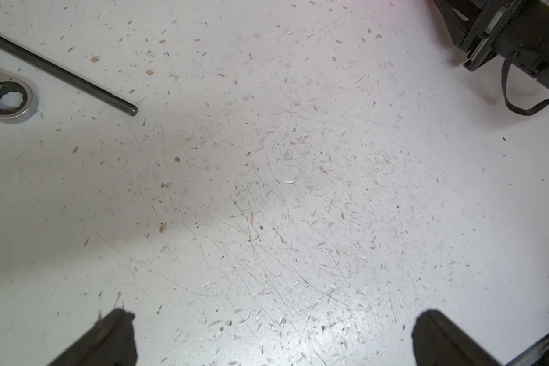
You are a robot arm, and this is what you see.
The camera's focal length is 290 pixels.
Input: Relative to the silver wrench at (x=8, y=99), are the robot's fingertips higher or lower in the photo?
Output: lower
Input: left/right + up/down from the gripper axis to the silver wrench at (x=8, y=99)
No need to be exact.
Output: 0.21 metres to the left; 0.02 metres up
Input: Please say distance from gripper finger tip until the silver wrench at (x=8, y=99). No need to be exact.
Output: 0.27 metres
